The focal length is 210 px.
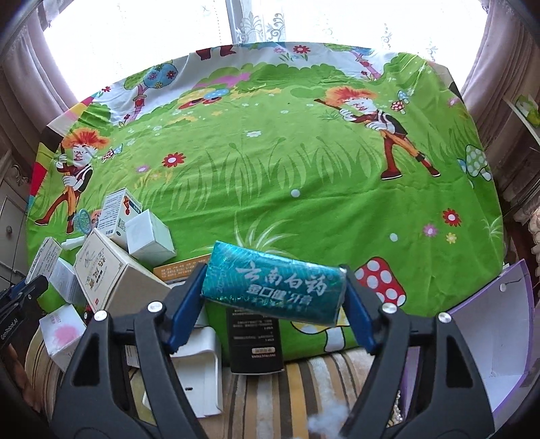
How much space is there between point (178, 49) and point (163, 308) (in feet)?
2.335

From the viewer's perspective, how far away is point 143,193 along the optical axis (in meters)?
0.252

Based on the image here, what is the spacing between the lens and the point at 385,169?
244 mm

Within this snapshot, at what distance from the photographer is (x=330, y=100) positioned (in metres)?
0.339

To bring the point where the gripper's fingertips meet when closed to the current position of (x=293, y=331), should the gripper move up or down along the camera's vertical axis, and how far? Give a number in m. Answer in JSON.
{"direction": "down", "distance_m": 0.070}

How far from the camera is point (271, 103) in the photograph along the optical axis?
340 millimetres

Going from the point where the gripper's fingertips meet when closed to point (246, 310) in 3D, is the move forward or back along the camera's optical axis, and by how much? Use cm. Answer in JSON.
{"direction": "back", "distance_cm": 4.0}

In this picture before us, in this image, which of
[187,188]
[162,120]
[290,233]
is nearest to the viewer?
[290,233]

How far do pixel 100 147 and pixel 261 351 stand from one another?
50.4 centimetres

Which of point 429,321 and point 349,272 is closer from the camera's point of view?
point 429,321

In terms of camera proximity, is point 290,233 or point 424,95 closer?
point 290,233

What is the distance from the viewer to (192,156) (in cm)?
28.2

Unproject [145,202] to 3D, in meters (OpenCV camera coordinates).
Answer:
(-0.172, -0.010, 0.244)

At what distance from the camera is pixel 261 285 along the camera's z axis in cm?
9.0

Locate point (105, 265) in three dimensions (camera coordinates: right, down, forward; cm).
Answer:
(-12.4, 4.1, 11.2)

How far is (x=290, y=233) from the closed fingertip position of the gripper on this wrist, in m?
0.082

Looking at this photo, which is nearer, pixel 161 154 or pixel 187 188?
pixel 187 188

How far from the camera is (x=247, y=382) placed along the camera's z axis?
12.0 centimetres

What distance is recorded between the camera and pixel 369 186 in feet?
0.760

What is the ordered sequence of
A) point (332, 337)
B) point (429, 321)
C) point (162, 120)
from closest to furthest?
point (429, 321), point (332, 337), point (162, 120)

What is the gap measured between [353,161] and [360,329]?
0.741 ft

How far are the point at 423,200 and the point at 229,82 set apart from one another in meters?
0.452

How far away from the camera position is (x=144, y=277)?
120 mm

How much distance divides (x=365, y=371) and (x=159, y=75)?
69.5 centimetres

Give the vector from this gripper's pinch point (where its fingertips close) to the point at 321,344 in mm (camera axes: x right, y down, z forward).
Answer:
(41, 81, 22)

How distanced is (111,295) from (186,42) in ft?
2.268

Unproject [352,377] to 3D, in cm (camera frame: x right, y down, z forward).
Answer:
(6.2, 13.2, 11.5)
